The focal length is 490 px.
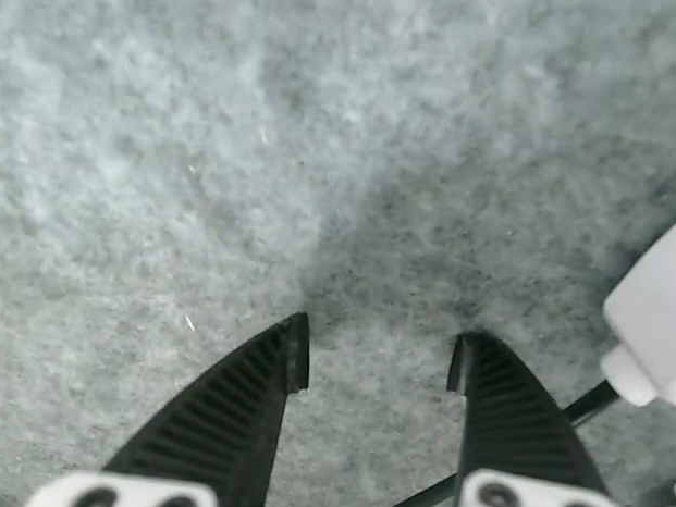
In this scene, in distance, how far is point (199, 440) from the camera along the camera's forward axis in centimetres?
8.6

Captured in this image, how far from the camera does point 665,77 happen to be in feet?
0.273

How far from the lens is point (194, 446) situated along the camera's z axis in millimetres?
85

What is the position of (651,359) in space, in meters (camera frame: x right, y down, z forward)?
(0.058, 0.020, 0.090)

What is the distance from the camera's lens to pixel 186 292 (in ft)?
0.390

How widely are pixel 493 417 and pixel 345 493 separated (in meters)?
0.082

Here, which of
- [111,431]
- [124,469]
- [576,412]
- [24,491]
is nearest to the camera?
[124,469]

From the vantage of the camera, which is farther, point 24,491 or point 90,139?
point 24,491

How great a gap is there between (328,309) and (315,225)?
2.3 centimetres

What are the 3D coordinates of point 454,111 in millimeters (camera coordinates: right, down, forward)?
(21, -26, 90)

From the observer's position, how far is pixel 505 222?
10.1 centimetres

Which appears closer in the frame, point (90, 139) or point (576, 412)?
point (90, 139)

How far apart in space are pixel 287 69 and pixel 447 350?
75 millimetres

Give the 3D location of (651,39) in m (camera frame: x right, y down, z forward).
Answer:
(0.052, -0.036, 0.080)

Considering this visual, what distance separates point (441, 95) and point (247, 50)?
0.117 ft

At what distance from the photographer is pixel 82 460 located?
160 millimetres

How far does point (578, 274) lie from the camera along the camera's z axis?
0.105 meters

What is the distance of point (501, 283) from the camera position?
0.109 metres

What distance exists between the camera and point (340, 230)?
106 millimetres

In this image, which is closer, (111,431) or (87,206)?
(87,206)

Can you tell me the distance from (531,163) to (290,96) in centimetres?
4.8

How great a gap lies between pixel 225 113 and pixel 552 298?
3.15 inches

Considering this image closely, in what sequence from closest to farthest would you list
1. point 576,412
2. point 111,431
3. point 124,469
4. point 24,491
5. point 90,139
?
point 124,469 → point 90,139 → point 576,412 → point 111,431 → point 24,491
